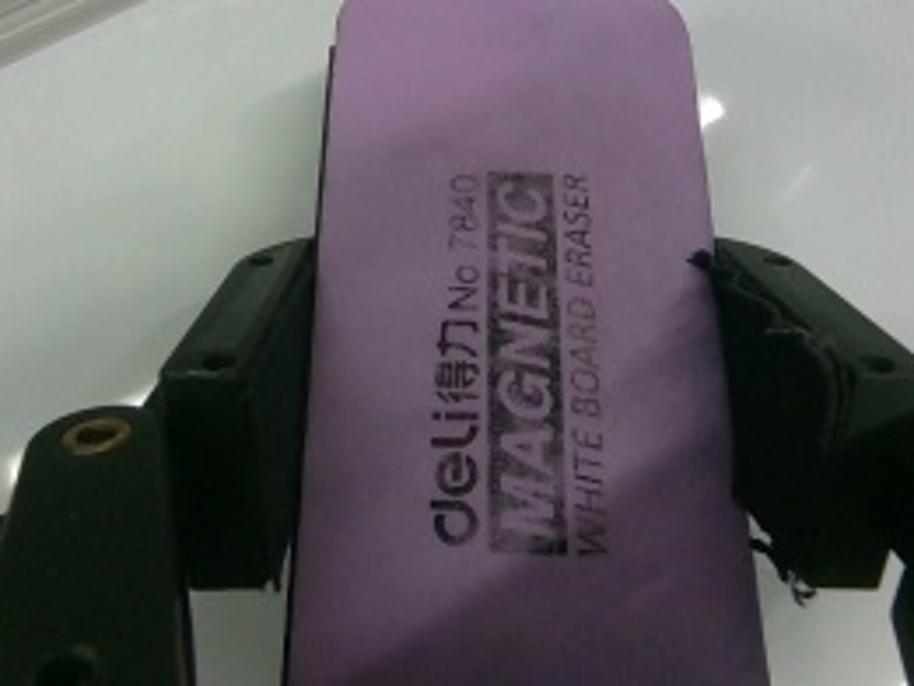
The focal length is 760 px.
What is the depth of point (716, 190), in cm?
12.9
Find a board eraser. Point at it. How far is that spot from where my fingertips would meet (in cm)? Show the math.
Where the fingertips would meet: pixel (507, 317), depth ≈ 11.2 cm
Board eraser: pixel (523, 561), depth ≈ 7.3 cm
Forward = object depth − fingertip depth = 7.3 − 11.2 = -3.9 cm
Right of the fingertips ≈ -0.2 cm
Down from the fingertips ≈ 2.1 cm
Total distance = √(forward² + right² + down²) = √((-3.9)² + (-0.2)² + 2.1²) = 4.4 cm
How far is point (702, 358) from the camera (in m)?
0.08
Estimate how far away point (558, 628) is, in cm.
7.1
